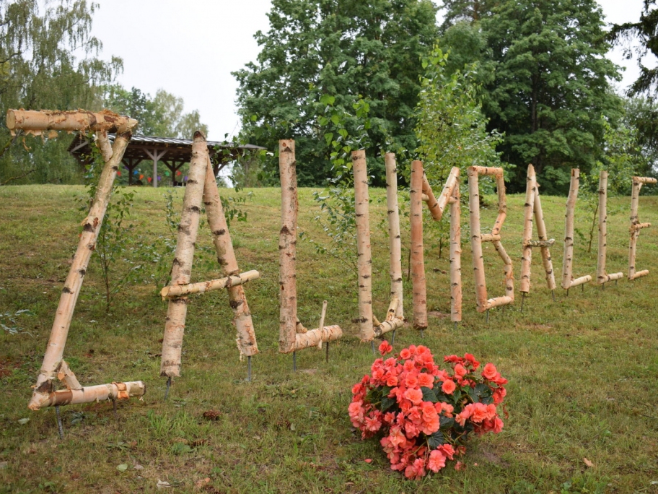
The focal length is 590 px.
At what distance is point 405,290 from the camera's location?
416 inches

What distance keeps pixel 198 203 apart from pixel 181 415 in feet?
5.99

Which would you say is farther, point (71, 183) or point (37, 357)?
point (71, 183)

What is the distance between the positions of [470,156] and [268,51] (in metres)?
18.4

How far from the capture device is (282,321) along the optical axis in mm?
5879

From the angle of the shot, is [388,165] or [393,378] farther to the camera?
[388,165]

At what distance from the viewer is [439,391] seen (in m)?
4.44

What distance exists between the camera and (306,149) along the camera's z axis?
2745 cm

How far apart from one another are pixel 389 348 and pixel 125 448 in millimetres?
2202

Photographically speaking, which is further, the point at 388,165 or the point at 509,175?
the point at 509,175

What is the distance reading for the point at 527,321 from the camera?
8981mm

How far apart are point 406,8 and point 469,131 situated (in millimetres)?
18923

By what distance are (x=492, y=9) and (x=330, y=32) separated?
33.4 ft

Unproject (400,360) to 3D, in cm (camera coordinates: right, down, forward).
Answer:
(59, 93, 480)

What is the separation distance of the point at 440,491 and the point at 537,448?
109 centimetres

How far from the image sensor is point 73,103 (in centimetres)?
2758

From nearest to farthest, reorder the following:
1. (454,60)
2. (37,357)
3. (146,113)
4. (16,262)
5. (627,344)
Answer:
(37,357) < (627,344) < (16,262) < (454,60) < (146,113)

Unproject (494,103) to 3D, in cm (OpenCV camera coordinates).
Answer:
(840, -726, 2962)

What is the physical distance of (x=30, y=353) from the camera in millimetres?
6599

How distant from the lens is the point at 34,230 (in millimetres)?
12026

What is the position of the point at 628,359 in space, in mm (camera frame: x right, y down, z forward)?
(3610, 1354, 7011)

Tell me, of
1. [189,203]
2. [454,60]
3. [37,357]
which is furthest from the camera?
[454,60]

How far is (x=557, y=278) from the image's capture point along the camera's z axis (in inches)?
494
